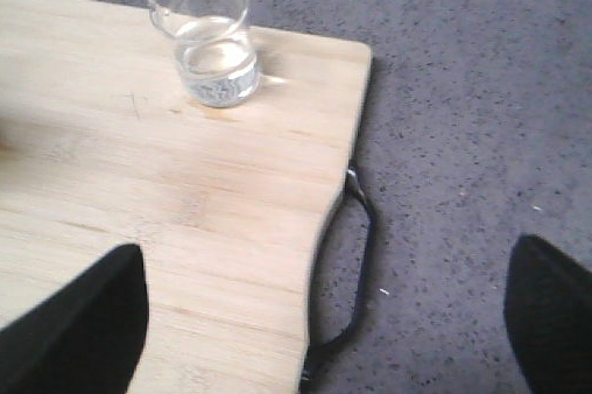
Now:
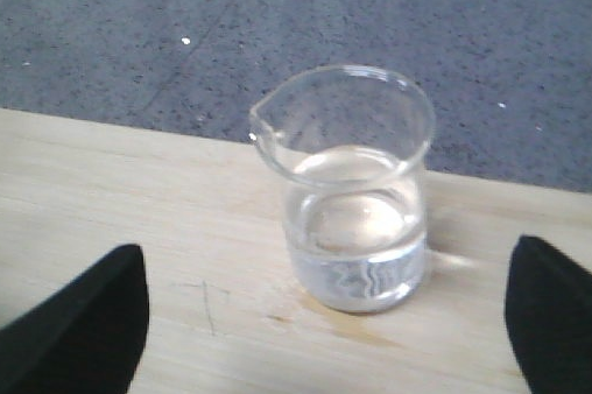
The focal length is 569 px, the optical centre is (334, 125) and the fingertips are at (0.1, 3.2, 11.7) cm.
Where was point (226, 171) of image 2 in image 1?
[141, 28]
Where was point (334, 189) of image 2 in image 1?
[202, 42]
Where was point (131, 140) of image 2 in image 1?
[74, 6]
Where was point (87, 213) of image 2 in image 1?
[53, 55]
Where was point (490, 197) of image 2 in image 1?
[301, 44]
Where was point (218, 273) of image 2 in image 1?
[140, 88]
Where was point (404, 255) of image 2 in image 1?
[243, 75]
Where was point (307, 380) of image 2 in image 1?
[190, 139]
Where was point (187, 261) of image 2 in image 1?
[120, 82]
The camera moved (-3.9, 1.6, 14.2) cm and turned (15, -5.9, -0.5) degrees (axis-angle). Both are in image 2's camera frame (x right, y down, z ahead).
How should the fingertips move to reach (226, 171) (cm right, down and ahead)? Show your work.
Same point in image 1: (141, 28)
Lens distortion: small, but the parallax is too slight for a reliable depth
Depth ≈ 22.5 cm
Right of the camera = (x − centre x) × depth / focal length = (226 − 334) × 22.5 / 569 = -4.3 cm
Down from the camera = (y − centre y) × depth / focal length = (171 − 125) × 22.5 / 569 = 1.8 cm
From the fingertips = (right, down, depth) − fingertips = (-4.3, 1.8, 22.5) − (0.1, 3.2, 11.7) = (-4.4, -1.4, 10.8) cm
Would closing now pinch that exact spot? no
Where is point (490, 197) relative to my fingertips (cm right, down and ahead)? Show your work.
Same point in image 1: (301, 44)
Lens distortion: small
With the camera's turn undone = (301, 44) rotated by (-15, 5.9, 0.5) degrees = (360, 194)
Disparity in x = 360 − 490 = -130 px
Pixels from centre = 360 − 334 = 26 px
Depth = (focal length × move right − pixels from centre × move ahead) / disparity = (569 × (-3.9) − 26 × 14.2) / (-130) = (-2219.1 − 369.2) / (-130) = -2588.3 / (-130) = 19.9 cm
Right of the camera = (x − centre x) × depth / focal length = (490 − 334) × 19.9 / 569 = 5.5 cm
Down from the camera = (y − centre y) × depth / focal length = (197 − 125) × 19.9 / 569 = 2.5 cm
From the fingertips = (right, down, depth) − fingertips = (5.5, 2.5, 19.9) − (0.1, 3.2, 11.7) = (5.4, -0.7, 8.2) cm
Would closing now pinch that exact spot? no
